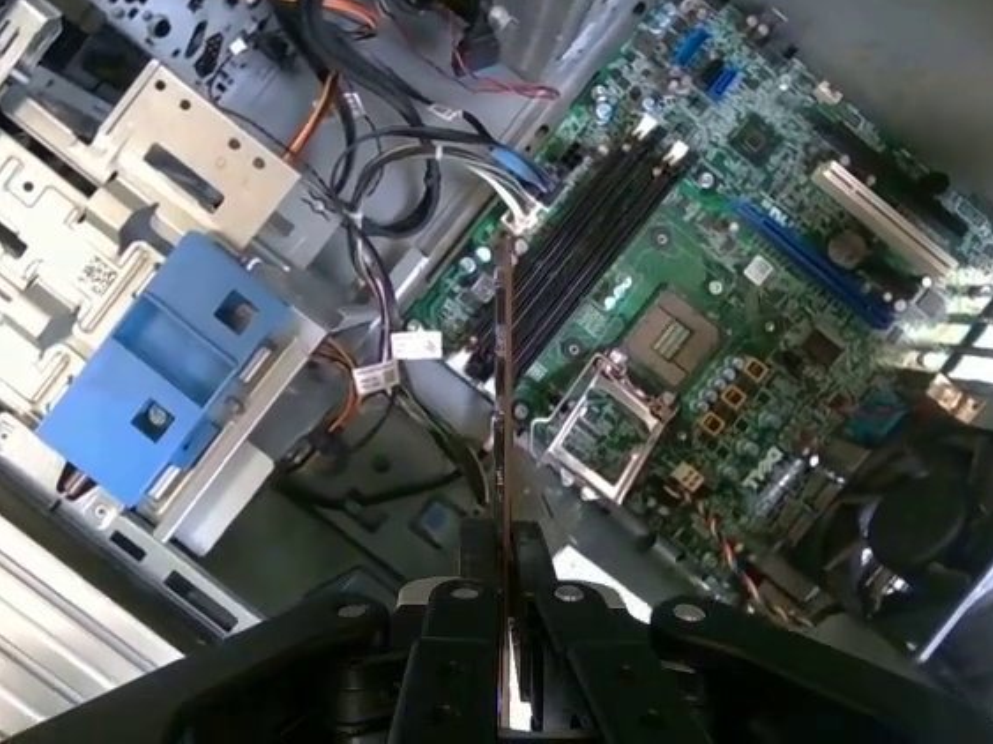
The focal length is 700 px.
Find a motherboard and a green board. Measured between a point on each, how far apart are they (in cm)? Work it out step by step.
Motherboard: at (741, 260), depth ≈ 36.9 cm
Green board: at (776, 319), depth ≈ 37.1 cm
Difference across the image ≈ 3.7 cm
Depth difference = 37.1 − 36.9 = 0.2 cm
Total distance = √(difference across the image² + depth difference²) = √(3.7² + 0.2²) = 3.7 cm
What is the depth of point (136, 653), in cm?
38.8
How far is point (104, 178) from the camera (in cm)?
22.1
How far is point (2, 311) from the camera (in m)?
0.22
